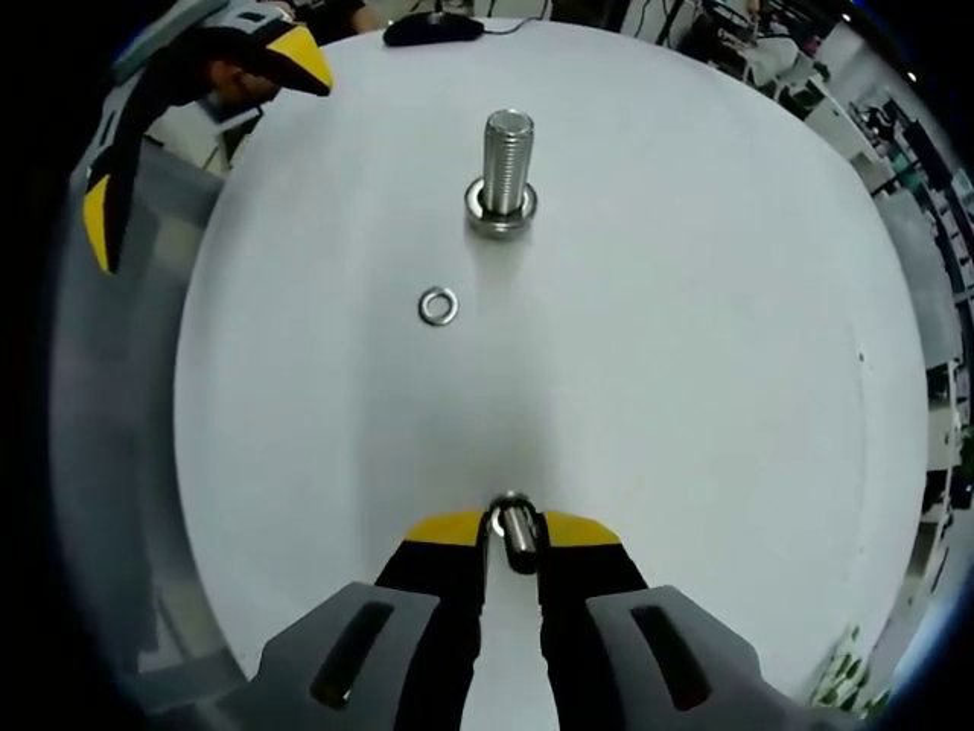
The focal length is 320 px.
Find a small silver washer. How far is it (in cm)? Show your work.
Location: (437, 293)
Opposite edges: (419, 306), (457, 306)
Apparent span = 457 - 419 = 38 px
Real span ≈ 1.8 cm
Depth = focal length · real span / apparent span = 320 · 1.8 / 38 = 15.2 cm
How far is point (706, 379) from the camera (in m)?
0.151
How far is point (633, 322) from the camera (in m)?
0.153
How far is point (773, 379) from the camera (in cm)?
15.4
